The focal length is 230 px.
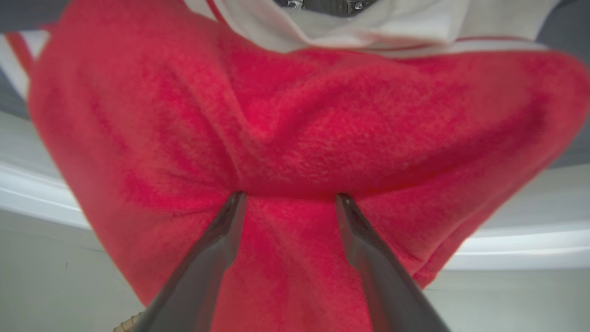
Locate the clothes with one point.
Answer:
(295, 115)

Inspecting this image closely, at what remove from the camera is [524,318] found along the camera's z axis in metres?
0.414
